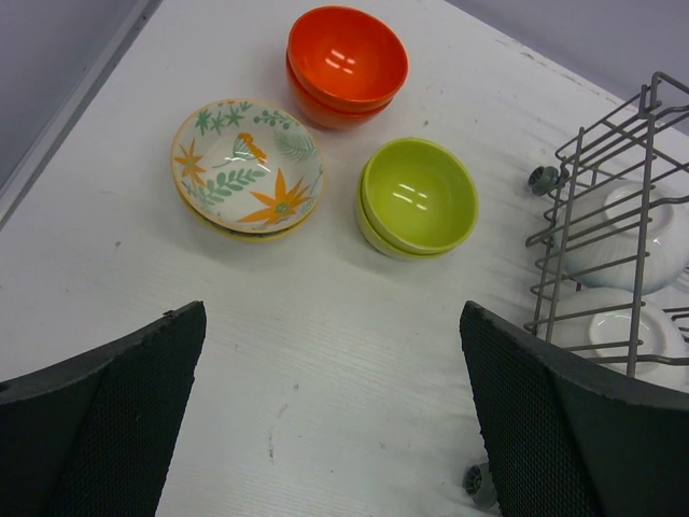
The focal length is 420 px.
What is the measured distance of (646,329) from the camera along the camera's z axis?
13.65 inches

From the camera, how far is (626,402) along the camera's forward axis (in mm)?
64

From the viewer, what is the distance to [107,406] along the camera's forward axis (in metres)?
0.09

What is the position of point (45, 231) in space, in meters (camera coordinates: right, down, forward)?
(-0.249, -0.025, 0.338)

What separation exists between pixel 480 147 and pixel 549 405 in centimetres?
46.0

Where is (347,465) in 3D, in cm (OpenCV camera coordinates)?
(-0.4, 17.1, 35.1)

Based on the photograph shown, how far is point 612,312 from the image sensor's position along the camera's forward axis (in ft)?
1.16

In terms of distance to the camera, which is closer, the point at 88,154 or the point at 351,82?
the point at 88,154

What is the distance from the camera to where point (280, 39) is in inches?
18.07

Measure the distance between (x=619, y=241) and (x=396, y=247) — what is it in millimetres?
203

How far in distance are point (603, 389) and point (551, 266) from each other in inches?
16.99

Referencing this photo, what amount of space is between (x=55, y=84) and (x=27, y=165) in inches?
3.55

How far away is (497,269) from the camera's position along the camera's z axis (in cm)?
45.3

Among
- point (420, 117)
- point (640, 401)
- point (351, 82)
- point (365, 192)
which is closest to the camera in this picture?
point (640, 401)

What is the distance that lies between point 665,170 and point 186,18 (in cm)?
64.7

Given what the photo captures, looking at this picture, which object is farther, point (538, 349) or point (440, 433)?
point (440, 433)

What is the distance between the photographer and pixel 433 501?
36.2cm

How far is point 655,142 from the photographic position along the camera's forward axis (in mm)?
603

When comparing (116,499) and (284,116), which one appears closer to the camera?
(116,499)

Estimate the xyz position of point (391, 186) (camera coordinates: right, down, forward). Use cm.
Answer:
(3.9, -7.3, 41.0)

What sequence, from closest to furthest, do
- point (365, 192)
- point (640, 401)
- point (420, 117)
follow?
point (640, 401) → point (365, 192) → point (420, 117)

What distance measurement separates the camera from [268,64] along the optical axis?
44.5 cm

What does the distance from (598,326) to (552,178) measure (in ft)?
0.63
